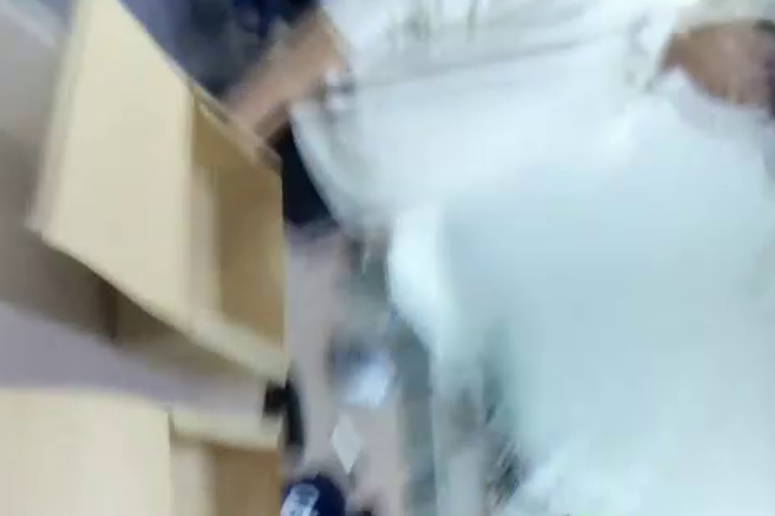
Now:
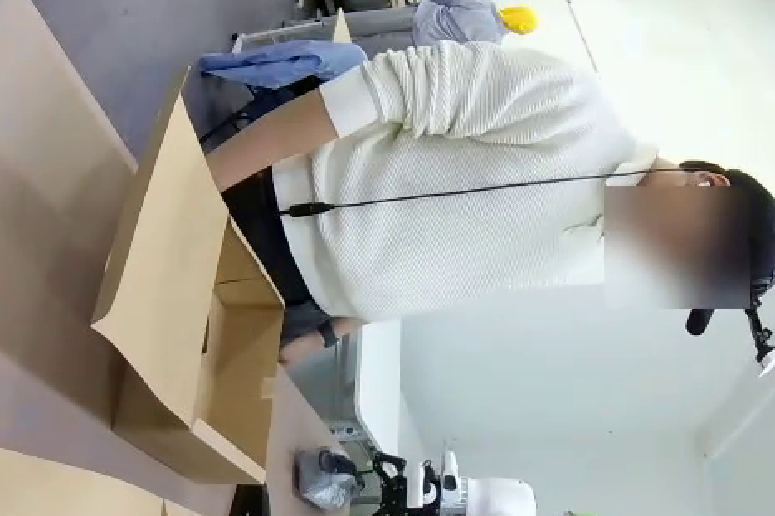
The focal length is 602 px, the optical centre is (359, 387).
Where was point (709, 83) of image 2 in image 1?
out of view
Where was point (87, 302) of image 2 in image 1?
hidden
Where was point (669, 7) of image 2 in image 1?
out of view
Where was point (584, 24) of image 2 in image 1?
out of view
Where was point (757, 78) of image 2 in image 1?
out of view
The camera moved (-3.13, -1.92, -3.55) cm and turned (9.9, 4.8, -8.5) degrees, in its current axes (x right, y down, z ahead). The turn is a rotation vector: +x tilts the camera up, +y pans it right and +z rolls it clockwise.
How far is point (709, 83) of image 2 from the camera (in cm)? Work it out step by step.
Match in image 1: out of view, so can't triangulate
Depth ≈ 252.8 cm
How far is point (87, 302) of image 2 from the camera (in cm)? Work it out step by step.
Match in image 1: hidden, so can't triangulate
Depth ≈ 50.1 cm
